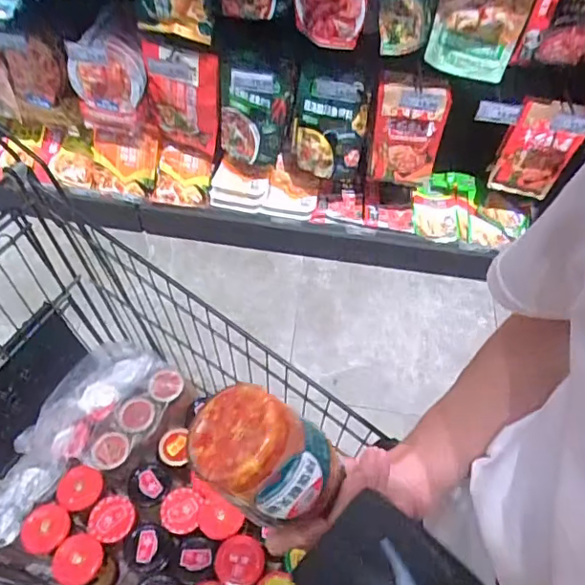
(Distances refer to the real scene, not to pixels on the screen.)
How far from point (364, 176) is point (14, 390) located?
1.04 metres

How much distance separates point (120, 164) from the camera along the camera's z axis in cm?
152.4

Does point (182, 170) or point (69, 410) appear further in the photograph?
point (182, 170)

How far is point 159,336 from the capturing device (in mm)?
868

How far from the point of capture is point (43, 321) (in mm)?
779

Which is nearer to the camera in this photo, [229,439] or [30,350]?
[229,439]

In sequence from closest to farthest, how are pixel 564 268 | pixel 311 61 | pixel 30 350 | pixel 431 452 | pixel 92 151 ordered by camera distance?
1. pixel 564 268
2. pixel 431 452
3. pixel 30 350
4. pixel 311 61
5. pixel 92 151

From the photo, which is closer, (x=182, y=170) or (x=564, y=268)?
(x=564, y=268)

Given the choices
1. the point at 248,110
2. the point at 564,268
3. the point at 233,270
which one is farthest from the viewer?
the point at 233,270

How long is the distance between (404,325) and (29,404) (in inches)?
40.81

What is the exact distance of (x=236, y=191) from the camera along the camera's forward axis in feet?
4.91

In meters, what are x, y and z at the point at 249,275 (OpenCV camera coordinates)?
(-0.130, -0.051, 1.646)

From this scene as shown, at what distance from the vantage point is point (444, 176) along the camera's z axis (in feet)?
5.00

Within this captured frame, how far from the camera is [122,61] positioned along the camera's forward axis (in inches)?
49.30

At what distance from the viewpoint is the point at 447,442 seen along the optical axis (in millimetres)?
425

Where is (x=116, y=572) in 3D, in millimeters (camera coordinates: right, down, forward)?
(-259, 411, 789)

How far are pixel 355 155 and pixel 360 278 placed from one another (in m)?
0.42

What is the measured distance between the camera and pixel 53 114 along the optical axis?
1.39 metres

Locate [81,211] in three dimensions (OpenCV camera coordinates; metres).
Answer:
(-0.621, -0.238, 1.582)

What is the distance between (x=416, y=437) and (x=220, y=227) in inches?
49.05

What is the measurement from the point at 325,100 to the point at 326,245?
1.525 feet

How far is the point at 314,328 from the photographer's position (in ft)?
5.56

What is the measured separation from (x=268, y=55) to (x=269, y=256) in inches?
24.14
